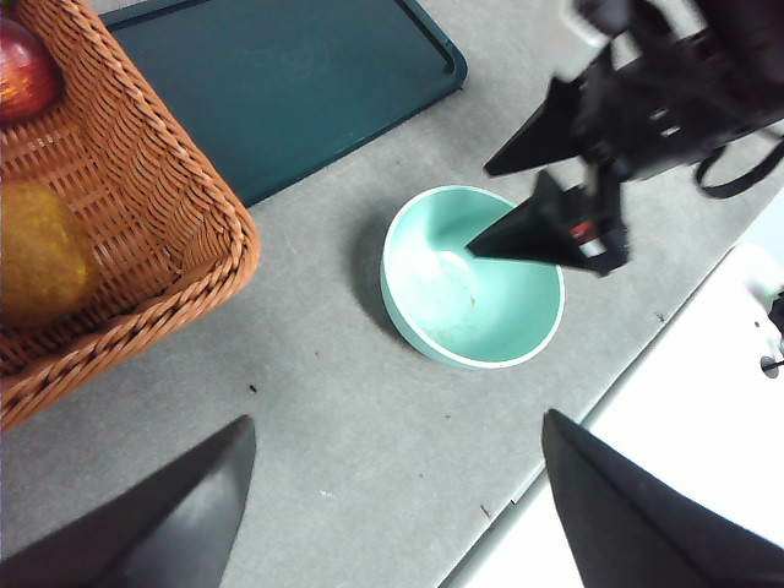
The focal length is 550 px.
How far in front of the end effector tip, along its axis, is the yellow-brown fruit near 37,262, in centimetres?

Roughly 14.5 centimetres.

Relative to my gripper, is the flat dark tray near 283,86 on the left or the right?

Left.

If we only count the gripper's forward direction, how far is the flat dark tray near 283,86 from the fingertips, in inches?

Roughly 12.8 inches.

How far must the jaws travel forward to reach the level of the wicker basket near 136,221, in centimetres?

Roughly 21.6 centimetres.

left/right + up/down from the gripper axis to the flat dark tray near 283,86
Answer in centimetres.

8.6 centimetres left and 7.1 centimetres up.

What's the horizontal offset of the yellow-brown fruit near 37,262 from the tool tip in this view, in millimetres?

171 millimetres left.

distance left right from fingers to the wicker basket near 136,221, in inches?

6.1 inches left.

